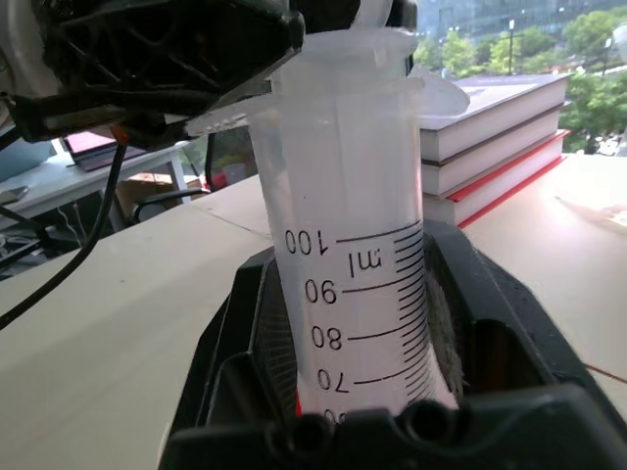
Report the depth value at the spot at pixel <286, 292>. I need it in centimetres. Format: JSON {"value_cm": 8.3}
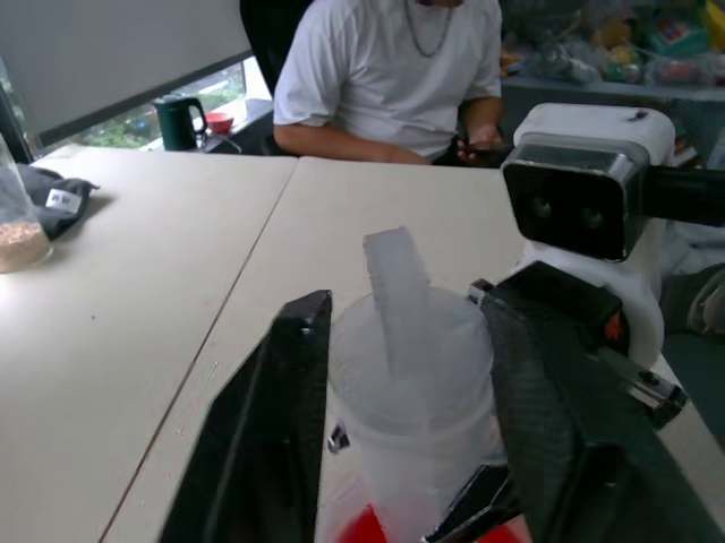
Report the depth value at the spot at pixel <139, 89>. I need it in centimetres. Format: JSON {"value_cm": 111.3}
